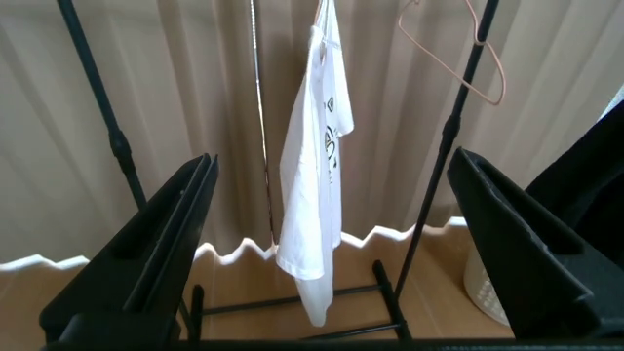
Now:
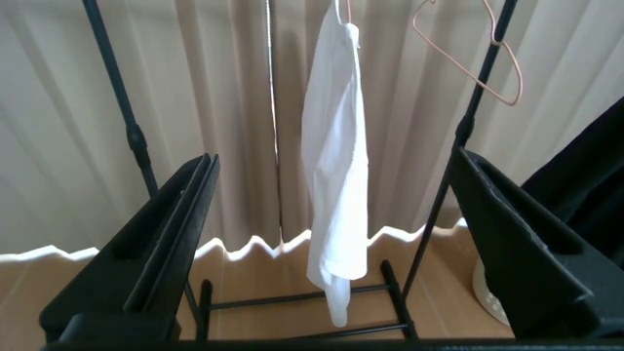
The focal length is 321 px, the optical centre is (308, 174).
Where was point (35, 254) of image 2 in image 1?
[20, 264]
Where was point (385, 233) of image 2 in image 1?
[377, 233]
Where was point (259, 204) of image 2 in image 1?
[250, 207]
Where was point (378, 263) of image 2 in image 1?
[371, 263]
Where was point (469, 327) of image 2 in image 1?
[461, 324]
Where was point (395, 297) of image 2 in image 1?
[387, 297]
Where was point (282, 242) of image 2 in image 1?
[273, 244]
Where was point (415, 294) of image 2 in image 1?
[408, 294]
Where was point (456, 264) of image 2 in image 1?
[447, 263]
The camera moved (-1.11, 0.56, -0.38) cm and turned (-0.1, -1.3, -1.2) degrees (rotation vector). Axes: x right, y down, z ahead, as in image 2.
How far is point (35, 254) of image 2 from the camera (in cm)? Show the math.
In image 1: (20, 264)
Lens distortion: small
Corrected for the turn = (20, 264) rotated by (0.1, 1.3, 1.2) degrees = (31, 256)
Shift in x = 31 − 35 = -4 px, too small to triangulate
Estimated depth ≈ 136.6 cm
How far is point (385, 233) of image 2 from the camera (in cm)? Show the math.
In image 1: (377, 233)
Lens distortion: small
Corrected for the turn = (377, 233) rotated by (0.1, 1.3, 1.2) degrees = (383, 234)
Shift in x = 383 − 385 = -2 px, too small to triangulate
Estimated depth ≈ 151.9 cm
